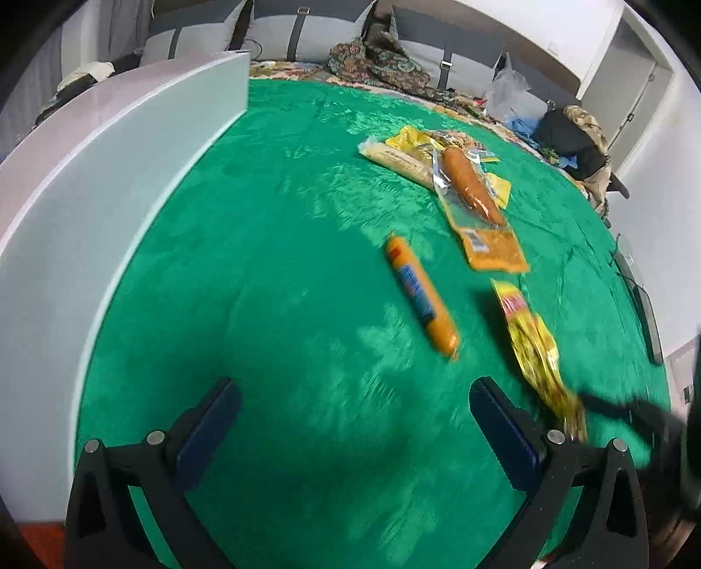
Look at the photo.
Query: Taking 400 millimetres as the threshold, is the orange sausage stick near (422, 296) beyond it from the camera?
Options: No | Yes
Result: No
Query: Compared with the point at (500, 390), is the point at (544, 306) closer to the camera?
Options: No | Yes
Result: No
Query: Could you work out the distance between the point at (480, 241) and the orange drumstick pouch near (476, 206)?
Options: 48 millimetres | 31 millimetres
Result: 48 millimetres
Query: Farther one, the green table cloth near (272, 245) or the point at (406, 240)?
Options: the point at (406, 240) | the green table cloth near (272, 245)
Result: the point at (406, 240)
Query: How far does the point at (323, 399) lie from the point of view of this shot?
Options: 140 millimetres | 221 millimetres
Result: 140 millimetres
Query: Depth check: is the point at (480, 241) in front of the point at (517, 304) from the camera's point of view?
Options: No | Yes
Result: No
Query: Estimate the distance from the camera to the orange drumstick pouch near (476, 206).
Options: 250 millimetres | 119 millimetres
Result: 250 millimetres
